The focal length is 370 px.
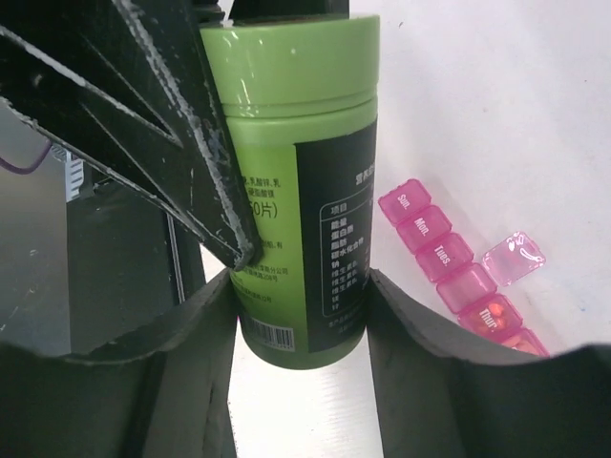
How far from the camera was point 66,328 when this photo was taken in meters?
0.399

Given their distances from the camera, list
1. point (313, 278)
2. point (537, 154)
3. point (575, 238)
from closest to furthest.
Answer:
point (313, 278) → point (575, 238) → point (537, 154)

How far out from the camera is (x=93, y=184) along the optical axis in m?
0.442

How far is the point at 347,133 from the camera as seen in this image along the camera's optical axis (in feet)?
0.291

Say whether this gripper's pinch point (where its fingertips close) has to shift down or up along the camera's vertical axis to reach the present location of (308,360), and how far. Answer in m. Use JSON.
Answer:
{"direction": "down", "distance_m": 0.026}

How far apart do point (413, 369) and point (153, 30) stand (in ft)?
0.298

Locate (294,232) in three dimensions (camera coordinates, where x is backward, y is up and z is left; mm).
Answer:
(-98, 0, 3)

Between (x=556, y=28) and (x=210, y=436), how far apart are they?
425 mm

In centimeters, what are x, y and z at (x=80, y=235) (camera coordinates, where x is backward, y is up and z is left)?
(-42.9, -0.1, 26.2)

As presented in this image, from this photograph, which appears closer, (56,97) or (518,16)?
(56,97)

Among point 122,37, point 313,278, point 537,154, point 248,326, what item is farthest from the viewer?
point 537,154

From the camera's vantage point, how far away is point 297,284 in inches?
4.25

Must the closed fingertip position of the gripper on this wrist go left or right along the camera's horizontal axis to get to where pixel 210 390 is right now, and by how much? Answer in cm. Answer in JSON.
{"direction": "left", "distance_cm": 2.5}

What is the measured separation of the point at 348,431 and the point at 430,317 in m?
0.246

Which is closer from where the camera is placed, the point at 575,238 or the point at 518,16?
the point at 575,238

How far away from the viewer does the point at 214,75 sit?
0.082 metres

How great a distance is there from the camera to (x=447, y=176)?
0.330m

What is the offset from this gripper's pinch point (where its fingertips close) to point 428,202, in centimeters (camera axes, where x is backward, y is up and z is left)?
(-15.8, 4.3, -10.2)

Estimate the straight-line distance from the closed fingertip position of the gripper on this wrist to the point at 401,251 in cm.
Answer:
19.4

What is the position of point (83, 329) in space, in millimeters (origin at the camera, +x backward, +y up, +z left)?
(-392, -102, 237)

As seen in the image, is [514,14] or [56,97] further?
[514,14]

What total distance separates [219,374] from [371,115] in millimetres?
85

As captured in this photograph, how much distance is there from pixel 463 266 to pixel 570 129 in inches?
6.08

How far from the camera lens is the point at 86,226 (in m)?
0.430

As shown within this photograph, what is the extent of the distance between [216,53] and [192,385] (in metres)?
0.074

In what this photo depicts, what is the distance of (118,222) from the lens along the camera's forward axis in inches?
16.46

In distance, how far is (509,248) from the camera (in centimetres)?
26.7
